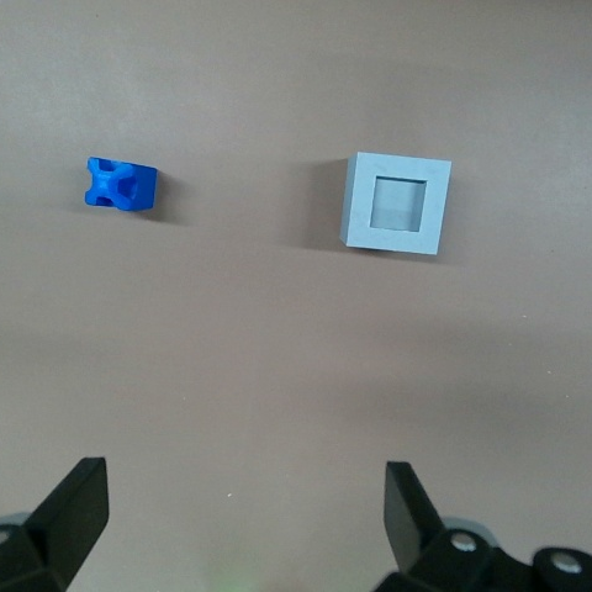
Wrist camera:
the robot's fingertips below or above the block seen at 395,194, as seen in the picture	Below
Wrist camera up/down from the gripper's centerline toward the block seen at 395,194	Up
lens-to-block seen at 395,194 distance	47 cm
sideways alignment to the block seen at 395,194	12 cm right
